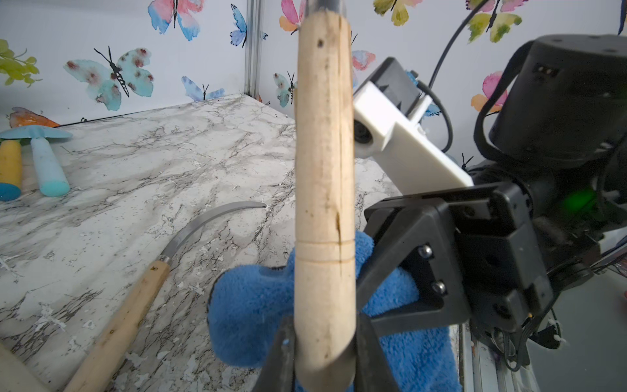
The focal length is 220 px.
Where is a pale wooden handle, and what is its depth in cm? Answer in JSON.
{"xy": [101, 364], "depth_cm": 17.2}
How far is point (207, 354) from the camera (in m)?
0.210
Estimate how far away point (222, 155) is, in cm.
44.1
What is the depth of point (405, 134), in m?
0.109
